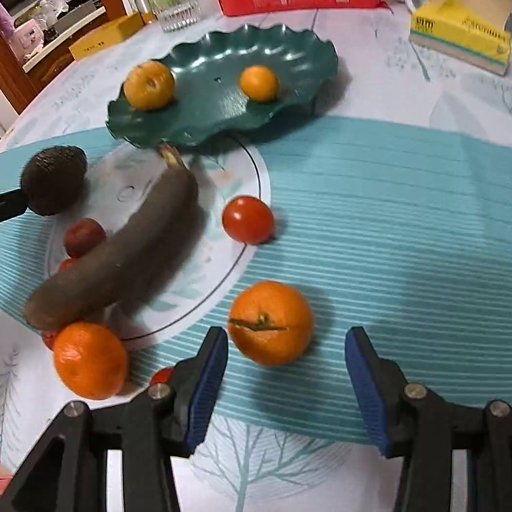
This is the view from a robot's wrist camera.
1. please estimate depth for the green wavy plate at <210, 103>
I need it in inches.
It's about 9.8in away.
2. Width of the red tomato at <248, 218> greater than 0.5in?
yes
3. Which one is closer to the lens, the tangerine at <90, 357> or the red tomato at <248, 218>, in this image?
The tangerine is in front.
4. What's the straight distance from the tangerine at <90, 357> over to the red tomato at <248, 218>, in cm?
My estimate is 11.3cm.
